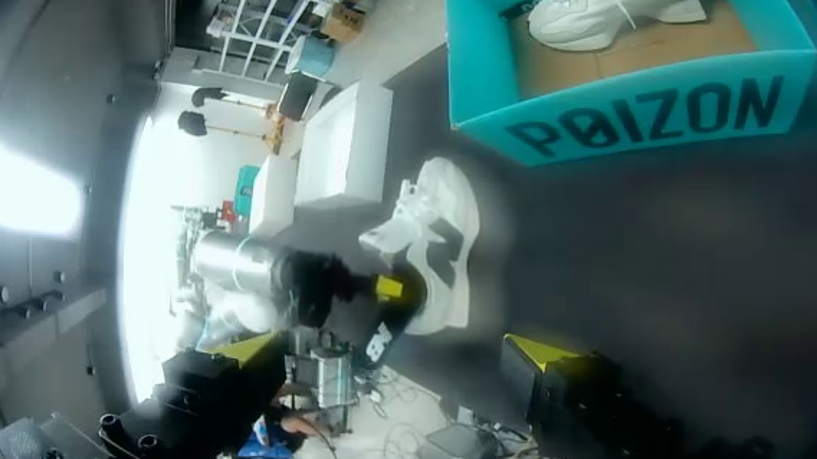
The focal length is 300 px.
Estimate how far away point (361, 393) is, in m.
2.093
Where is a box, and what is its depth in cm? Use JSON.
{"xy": [343, 23], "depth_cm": 268.4}
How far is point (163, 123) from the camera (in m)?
3.488
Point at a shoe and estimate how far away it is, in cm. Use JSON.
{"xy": [432, 225], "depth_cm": 45.3}
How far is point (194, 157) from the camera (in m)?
3.779
